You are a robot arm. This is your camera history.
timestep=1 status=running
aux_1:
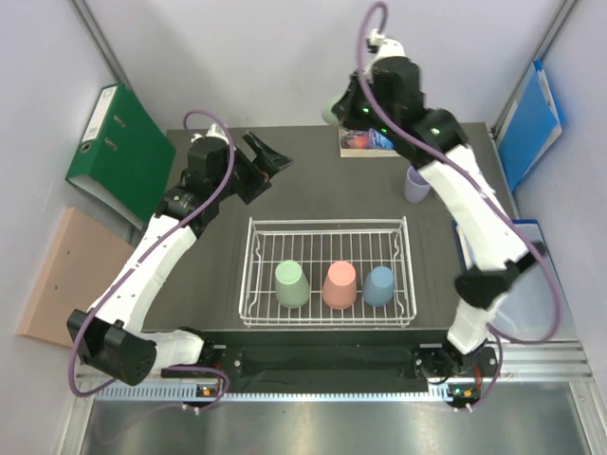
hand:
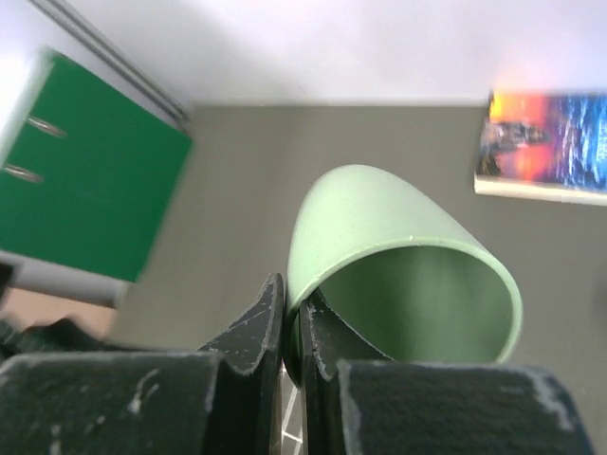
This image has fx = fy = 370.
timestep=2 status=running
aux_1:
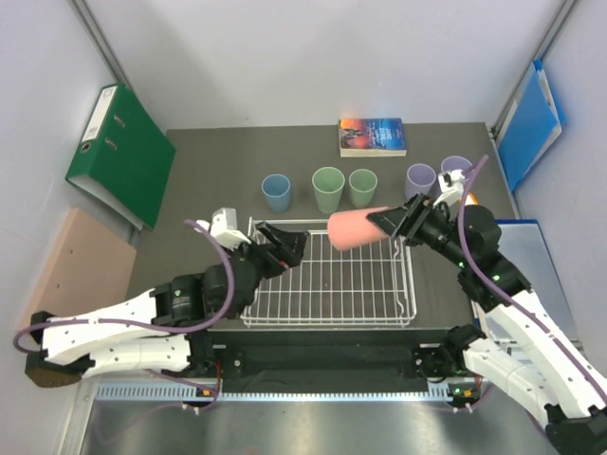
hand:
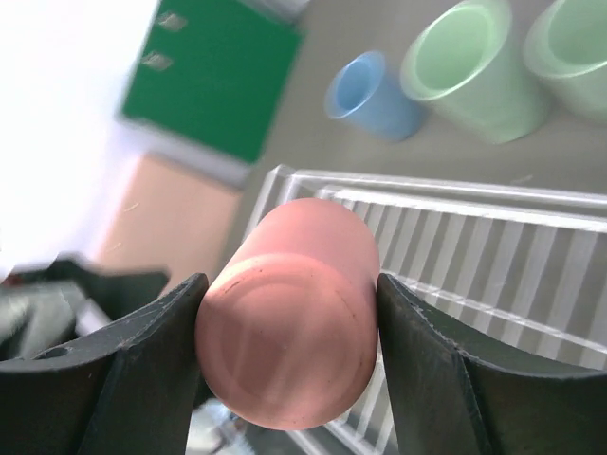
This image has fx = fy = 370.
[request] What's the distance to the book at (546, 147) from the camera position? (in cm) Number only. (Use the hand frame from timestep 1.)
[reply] 48.7
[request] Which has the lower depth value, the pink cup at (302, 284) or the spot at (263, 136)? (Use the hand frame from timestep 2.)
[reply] pink cup at (302, 284)
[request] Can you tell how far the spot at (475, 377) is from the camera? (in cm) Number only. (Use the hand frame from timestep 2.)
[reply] 6.4
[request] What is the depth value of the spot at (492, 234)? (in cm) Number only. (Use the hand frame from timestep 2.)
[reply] 37.5
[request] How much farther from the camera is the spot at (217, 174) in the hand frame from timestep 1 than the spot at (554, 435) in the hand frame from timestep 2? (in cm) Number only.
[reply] 68.5
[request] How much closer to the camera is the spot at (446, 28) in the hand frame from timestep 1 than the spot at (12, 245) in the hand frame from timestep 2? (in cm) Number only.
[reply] 21.0
